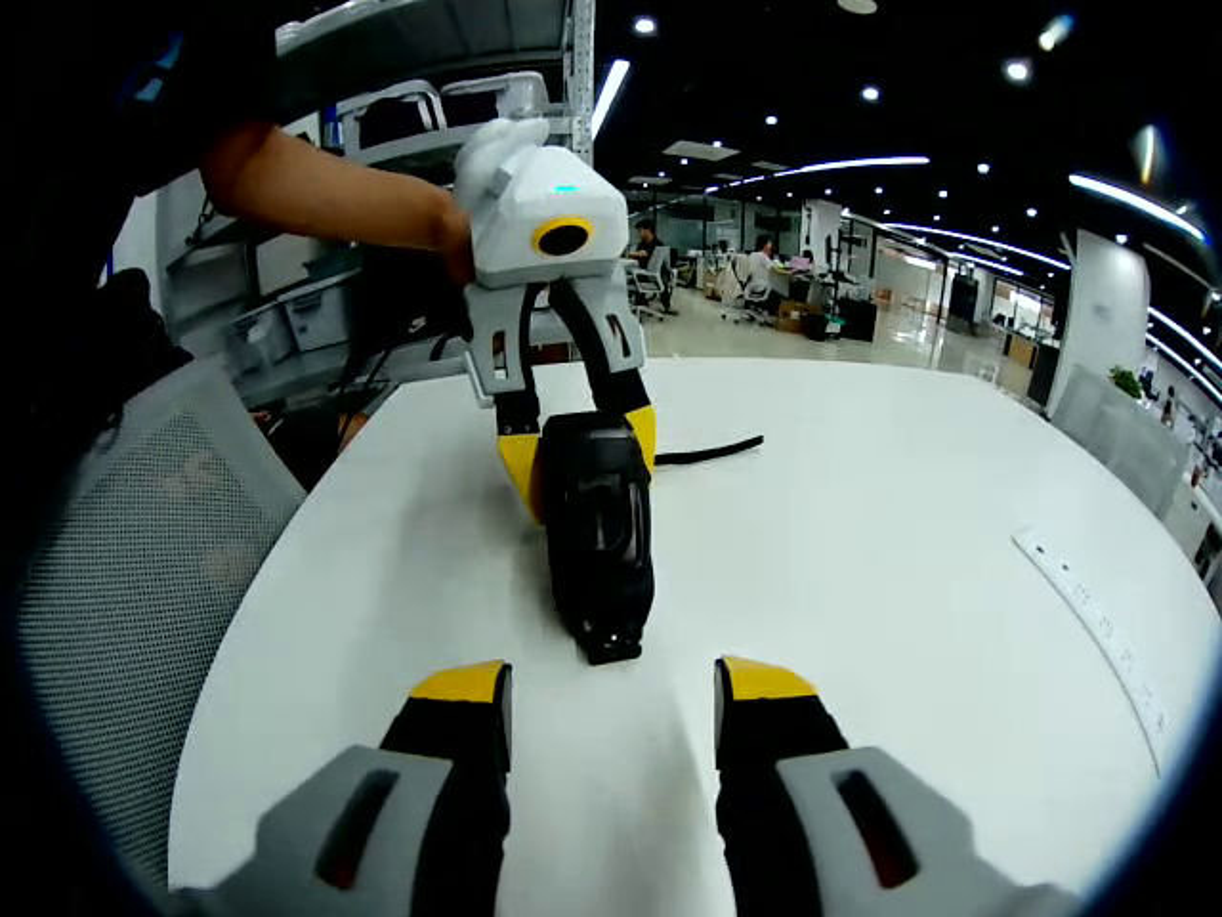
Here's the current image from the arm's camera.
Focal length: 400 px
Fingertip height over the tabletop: 1.5 inches
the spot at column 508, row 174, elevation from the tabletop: 7.7 inches
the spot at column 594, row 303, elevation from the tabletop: 5.0 inches
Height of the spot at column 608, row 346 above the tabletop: 4.1 inches
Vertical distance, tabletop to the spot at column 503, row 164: 7.9 inches
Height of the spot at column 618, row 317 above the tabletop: 4.6 inches
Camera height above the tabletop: 6.2 inches
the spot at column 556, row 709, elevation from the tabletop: 0.0 inches
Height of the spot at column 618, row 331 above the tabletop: 4.3 inches
